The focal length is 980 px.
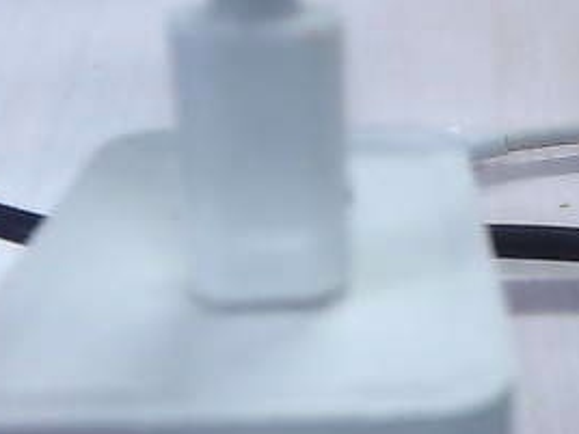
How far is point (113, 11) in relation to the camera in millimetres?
330

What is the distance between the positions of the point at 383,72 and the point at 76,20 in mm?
115

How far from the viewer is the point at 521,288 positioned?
206 millimetres

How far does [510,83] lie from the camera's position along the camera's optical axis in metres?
0.254

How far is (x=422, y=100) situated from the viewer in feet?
0.844

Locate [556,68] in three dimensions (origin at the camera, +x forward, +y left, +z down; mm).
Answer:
(254, -71, -40)

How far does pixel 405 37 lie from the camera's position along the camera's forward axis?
11.01 inches

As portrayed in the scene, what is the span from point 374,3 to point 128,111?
8.0cm

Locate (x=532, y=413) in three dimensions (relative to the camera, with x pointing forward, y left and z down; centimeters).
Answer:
(18.5, -4.6, 3.7)

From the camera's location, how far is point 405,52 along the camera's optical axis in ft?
0.900

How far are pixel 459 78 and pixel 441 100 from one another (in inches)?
0.40

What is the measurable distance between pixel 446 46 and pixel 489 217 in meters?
0.069

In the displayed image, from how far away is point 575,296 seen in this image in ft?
0.659

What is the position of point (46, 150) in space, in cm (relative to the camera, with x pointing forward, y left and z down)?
(28.3, 6.7, -1.9)

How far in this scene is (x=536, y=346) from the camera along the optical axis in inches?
7.67

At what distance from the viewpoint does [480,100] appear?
0.825 ft
